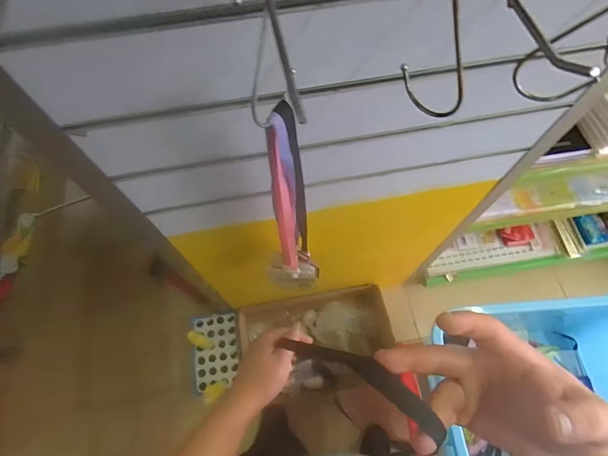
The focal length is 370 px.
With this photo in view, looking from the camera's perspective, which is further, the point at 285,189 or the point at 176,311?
the point at 176,311

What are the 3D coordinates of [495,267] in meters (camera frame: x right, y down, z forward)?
(0.705, 0.147, 1.357)

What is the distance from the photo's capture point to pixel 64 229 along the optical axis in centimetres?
164.1

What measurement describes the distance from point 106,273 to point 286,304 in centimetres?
87.0

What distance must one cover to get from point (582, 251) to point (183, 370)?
1.57 metres

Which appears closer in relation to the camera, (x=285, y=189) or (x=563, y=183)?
(x=285, y=189)

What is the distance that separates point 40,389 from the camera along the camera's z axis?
1.33 metres

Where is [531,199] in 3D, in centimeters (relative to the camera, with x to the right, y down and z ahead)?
(62.8, -8.0, 101.6)

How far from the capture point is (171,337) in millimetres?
1480

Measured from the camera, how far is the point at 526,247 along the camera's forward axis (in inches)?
52.58

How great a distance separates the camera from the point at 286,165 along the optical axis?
1.266 ft

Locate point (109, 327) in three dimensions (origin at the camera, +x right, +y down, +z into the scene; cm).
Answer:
(-80.0, 40.8, 151.2)

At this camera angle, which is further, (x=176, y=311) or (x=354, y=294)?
(x=176, y=311)

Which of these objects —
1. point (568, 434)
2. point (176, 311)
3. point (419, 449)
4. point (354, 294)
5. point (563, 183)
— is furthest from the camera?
point (176, 311)

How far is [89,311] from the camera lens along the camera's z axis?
1.56m

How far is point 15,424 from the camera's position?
1275 mm

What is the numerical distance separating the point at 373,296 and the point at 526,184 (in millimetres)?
585

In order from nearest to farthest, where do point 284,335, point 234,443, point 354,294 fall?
point 234,443
point 284,335
point 354,294

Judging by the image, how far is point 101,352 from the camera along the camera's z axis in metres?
1.45

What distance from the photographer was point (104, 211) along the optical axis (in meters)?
1.69

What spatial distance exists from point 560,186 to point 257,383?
1032 millimetres

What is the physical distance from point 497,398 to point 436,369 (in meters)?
0.06

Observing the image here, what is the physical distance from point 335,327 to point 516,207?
0.69m
